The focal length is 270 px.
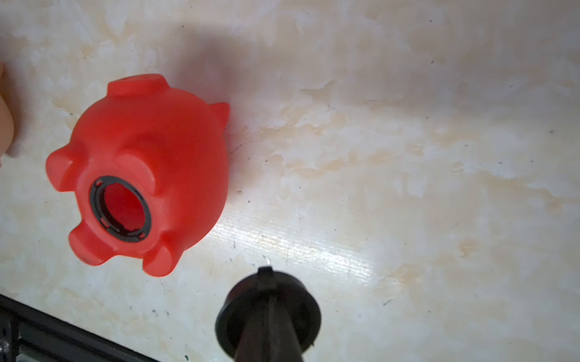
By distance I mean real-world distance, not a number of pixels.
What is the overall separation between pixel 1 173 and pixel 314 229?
0.37 m

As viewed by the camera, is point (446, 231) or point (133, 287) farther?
point (133, 287)

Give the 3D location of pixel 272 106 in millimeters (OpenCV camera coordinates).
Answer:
(-16, -59, 228)

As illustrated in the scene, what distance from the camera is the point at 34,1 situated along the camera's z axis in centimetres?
24.8

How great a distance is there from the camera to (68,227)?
11.51 inches

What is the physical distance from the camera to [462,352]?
0.782 feet

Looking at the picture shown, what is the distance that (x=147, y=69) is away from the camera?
9.48 inches

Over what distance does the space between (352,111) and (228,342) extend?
0.573ft

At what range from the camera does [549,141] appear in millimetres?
200

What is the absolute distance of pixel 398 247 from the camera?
23.2 cm

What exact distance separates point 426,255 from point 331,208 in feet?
0.26

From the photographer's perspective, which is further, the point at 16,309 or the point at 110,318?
the point at 16,309

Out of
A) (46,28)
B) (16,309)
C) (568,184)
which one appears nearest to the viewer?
(568,184)

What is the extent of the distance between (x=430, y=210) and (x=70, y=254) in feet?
1.21

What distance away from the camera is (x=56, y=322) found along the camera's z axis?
320 millimetres

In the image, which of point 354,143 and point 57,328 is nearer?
point 354,143

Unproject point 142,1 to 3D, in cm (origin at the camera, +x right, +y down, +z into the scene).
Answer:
(-13.5, -15.4, 22.9)

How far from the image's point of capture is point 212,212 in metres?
0.19

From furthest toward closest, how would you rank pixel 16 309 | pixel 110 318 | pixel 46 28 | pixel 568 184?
pixel 16 309 > pixel 110 318 > pixel 46 28 > pixel 568 184

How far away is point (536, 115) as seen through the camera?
0.20 meters

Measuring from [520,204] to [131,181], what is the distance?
26.2 centimetres

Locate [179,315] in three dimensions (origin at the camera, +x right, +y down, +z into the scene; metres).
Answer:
(-0.114, 0.128, 0.285)

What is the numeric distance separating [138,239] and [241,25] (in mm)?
173
